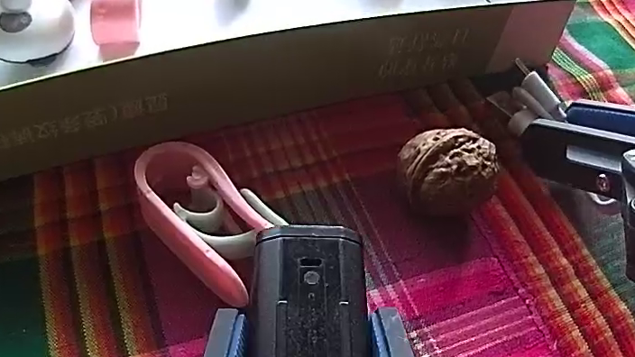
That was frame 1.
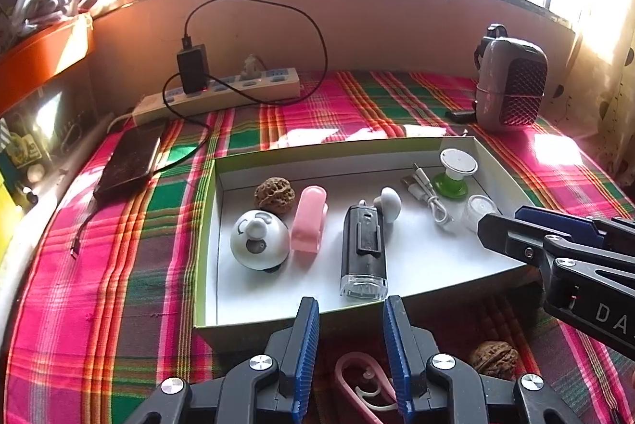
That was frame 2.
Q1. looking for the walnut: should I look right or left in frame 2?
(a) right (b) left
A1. (a)

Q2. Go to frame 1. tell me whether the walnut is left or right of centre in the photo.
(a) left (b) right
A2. (b)

